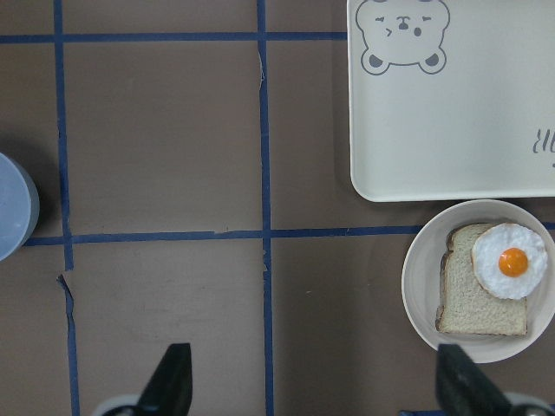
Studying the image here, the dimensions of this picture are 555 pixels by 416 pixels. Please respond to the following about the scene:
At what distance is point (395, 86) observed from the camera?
19.37 inches

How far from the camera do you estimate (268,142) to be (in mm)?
490

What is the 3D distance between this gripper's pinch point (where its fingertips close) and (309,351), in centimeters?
36.4

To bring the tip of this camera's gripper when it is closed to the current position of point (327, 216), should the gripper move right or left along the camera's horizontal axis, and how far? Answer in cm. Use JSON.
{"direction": "right", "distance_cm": 4.6}

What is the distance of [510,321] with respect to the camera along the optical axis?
48.8 centimetres

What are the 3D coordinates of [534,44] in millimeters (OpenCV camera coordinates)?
(316, -205, 497)

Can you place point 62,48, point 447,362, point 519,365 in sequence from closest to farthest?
point 447,362 < point 62,48 < point 519,365

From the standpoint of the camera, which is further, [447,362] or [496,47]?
[496,47]

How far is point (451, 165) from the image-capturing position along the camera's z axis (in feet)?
1.637

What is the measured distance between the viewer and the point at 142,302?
1.615 ft

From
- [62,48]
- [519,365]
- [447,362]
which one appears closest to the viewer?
[447,362]

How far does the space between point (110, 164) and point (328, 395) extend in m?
0.393

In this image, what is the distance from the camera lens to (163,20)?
0.479 meters

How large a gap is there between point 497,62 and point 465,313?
311 mm

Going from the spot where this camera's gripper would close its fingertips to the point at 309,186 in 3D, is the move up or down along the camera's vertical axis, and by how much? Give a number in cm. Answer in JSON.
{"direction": "up", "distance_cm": 8.6}

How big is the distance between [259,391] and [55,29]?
50.3 cm

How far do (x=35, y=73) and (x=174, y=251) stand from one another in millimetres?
268

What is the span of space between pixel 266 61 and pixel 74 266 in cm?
34.0

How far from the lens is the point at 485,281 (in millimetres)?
483

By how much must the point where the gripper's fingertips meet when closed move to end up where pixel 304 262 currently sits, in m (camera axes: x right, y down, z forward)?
(0.019, 0.008, 0.338)

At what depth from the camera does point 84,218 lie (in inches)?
19.10

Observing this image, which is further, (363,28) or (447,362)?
(363,28)

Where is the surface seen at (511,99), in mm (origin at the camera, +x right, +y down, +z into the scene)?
(287, -137, 499)

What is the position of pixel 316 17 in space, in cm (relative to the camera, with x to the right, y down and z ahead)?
(4.5, -23.2, 48.6)

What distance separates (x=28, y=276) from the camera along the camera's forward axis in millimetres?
485

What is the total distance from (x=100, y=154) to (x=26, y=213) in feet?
0.354

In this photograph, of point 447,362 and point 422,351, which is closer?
point 447,362
